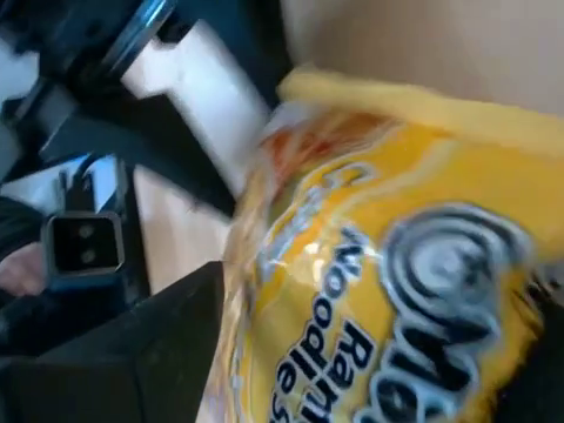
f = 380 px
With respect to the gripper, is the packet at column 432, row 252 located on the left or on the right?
Right, no doubt.

